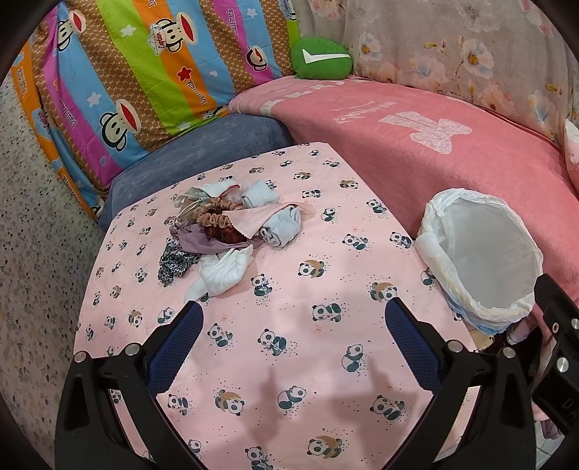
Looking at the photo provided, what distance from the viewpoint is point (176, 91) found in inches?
27.77

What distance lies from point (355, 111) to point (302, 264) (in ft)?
1.65

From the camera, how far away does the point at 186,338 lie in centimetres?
8.9

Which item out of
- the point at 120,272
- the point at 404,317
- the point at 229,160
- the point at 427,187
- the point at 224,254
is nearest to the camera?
the point at 404,317

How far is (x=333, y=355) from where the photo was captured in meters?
0.22

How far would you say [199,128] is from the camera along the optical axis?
2.915 ft

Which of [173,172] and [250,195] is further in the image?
[173,172]

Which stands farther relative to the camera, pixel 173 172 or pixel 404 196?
pixel 173 172

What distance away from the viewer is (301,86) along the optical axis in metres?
0.86

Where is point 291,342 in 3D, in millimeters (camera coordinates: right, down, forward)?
(-3, 120, 234)

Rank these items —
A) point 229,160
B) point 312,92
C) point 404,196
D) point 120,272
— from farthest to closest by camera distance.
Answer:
point 312,92
point 229,160
point 404,196
point 120,272

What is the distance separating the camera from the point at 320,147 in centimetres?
52.8

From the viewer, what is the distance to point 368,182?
1.823 feet

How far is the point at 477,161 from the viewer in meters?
0.34

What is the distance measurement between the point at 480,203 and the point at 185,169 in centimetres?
77.8

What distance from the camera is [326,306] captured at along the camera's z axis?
0.26 meters

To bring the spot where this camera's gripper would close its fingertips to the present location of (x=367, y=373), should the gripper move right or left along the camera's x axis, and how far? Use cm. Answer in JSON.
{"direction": "right", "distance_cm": 7.7}

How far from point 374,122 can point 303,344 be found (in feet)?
1.72

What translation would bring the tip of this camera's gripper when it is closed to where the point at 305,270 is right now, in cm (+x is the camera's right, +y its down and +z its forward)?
(1.5, 1.0, 16.5)

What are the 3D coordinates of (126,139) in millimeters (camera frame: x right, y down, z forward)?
(-710, -413, 673)

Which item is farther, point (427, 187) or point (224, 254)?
point (427, 187)

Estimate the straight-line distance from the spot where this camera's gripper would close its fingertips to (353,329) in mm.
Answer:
140

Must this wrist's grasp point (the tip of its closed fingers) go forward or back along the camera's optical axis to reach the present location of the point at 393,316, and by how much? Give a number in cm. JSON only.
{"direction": "back", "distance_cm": 3.1}

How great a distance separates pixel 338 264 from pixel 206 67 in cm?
100.7

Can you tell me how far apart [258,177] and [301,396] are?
0.41 meters

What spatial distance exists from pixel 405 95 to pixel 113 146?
3.972 ft

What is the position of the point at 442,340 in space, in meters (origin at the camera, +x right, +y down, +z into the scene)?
(0.059, 0.042, 0.068)
